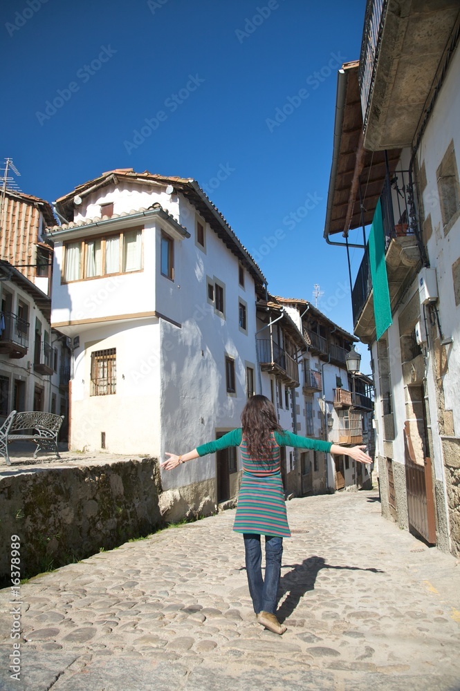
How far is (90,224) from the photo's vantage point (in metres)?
12.1

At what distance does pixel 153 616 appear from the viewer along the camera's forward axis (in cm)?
436

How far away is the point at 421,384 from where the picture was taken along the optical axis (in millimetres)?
8758

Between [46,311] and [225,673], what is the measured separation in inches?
882

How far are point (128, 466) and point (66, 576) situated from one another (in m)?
3.45

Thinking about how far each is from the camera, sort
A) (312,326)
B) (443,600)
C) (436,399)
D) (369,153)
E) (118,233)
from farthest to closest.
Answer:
(312,326) > (118,233) > (369,153) > (436,399) > (443,600)

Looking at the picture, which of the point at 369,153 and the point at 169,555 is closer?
the point at 169,555

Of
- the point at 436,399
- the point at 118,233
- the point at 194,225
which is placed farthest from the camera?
the point at 194,225

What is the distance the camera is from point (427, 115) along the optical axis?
21.9 ft

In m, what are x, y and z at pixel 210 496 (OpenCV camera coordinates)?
(-0.52, 4.05, 13.62)

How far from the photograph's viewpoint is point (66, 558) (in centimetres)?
688

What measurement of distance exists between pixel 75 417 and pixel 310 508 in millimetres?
8319

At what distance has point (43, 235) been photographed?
1301 centimetres

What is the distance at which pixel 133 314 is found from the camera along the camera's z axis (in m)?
11.5

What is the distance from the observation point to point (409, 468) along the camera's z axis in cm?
863

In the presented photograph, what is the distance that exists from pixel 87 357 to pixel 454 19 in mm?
9939

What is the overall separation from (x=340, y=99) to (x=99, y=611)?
7.58 m

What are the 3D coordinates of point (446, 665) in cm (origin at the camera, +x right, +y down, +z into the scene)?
(135, 199, 317)

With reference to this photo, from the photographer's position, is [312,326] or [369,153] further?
[312,326]

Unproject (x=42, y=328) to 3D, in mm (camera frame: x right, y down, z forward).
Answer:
(-8564, -774, 23234)

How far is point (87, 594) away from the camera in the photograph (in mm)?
5195

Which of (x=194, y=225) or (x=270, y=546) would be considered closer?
(x=270, y=546)

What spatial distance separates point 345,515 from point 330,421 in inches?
759
